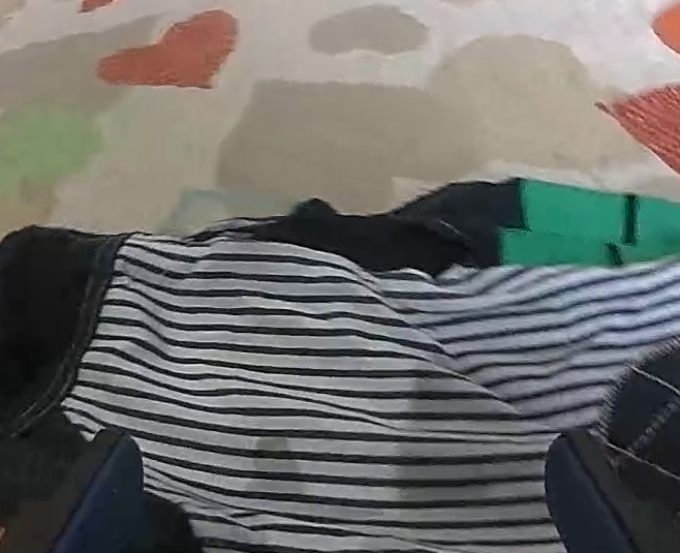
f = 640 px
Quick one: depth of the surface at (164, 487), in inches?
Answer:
around 6.8 in
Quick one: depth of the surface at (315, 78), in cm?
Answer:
around 32.9 cm
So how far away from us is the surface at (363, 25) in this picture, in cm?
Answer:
around 36.2 cm
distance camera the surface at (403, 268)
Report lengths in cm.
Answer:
around 21.6 cm
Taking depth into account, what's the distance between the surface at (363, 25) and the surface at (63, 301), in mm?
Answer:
around 249 mm
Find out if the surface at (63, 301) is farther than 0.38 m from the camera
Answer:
no
